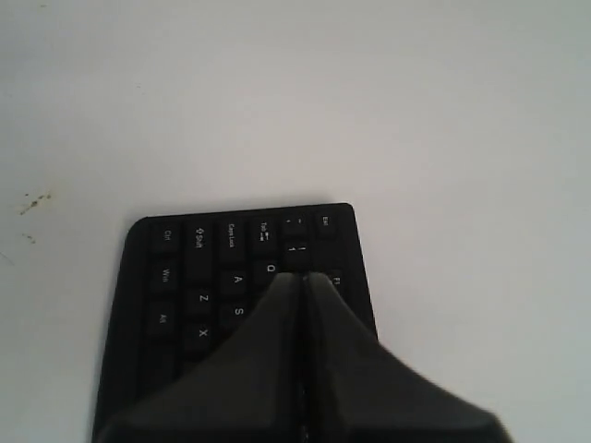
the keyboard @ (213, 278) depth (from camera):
0.26 meters
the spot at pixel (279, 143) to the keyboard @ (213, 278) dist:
0.12 meters
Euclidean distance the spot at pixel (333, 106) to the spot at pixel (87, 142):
0.18 meters
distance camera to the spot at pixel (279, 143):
0.33 meters
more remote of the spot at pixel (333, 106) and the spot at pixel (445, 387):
The spot at pixel (333, 106)
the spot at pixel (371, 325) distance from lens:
0.25 meters
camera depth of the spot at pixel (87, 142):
0.32 meters
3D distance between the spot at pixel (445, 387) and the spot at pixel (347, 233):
0.10 meters
